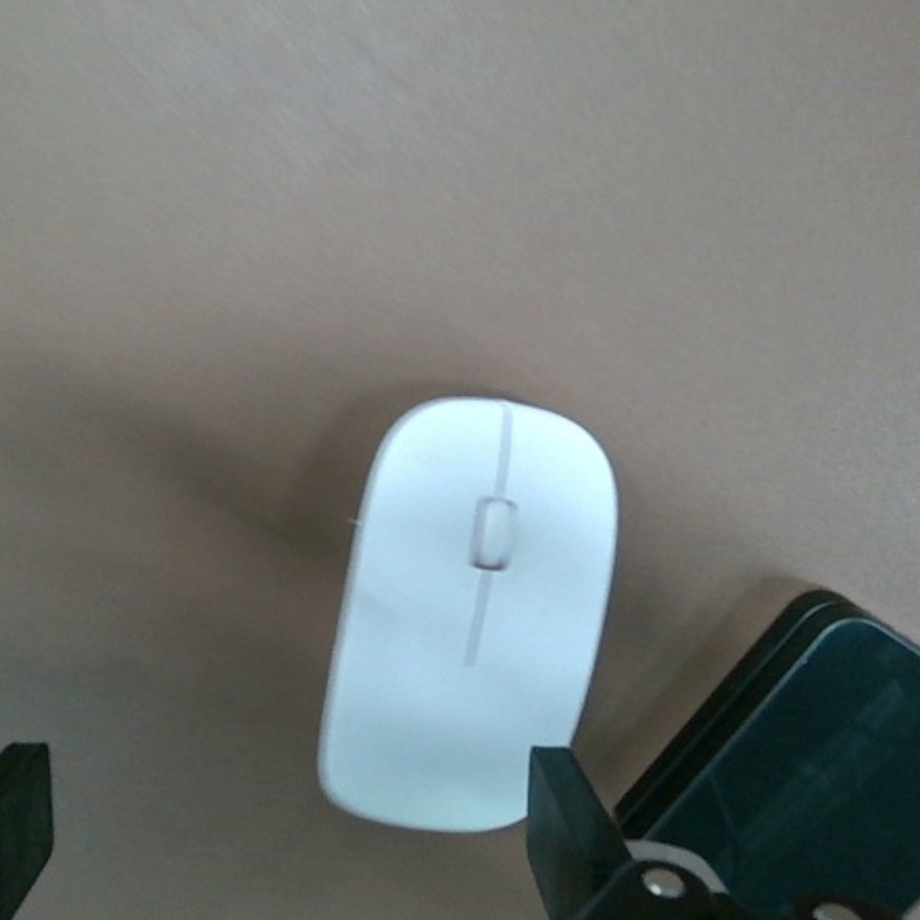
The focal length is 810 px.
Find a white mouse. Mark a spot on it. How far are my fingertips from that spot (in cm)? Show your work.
Where the fingertips would meet: at (291, 765), depth ≈ 16.4 cm
White mouse: at (482, 564), depth ≈ 17.9 cm
Forward = object depth − fingertip depth = 17.9 − 16.4 = 1.5 cm
Right of the fingertips ≈ 4.1 cm
Down from the fingertips ≈ -3.9 cm
Distance = √(forward² + right² + down²) = √(1.5² + 4.1² + (-3.9)²) = 5.9 cm
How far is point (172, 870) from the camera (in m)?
0.22
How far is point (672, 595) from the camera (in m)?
0.20
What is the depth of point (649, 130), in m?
0.17
